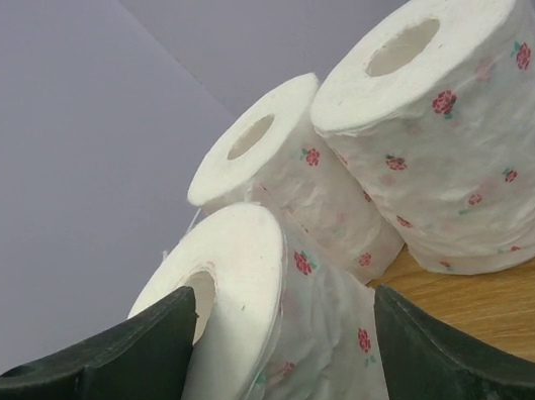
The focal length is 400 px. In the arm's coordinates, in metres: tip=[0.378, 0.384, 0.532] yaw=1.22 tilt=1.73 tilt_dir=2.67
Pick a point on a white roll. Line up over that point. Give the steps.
White roll: at (446, 113)
Going straight down, the gripper lands at: (285, 297)
Offset right in the picture ~ 0.081 m
Offset up in the picture ~ 0.046 m
Picture right, in the arm's axes = (cos(yaw), sin(yaw)) = (cos(1.22), sin(1.22)) = (0.344, 0.939)
Picture up, in the arm's axes = (-sin(yaw), cos(yaw)) = (-0.939, 0.344)
Move = offset right * picture right + offset up * picture up = 0.081 * (0.344, 0.939) + 0.046 * (-0.939, 0.344) = (-0.015, 0.092) m
New position = tip + move = (0.378, 0.384) + (-0.015, 0.092) = (0.363, 0.476) m
Length of the move = sqrt((-0.015)**2 + 0.092**2) = 0.093 m
Lined up before moving (within 0.02 m)? 0.093 >= 0.02, so no
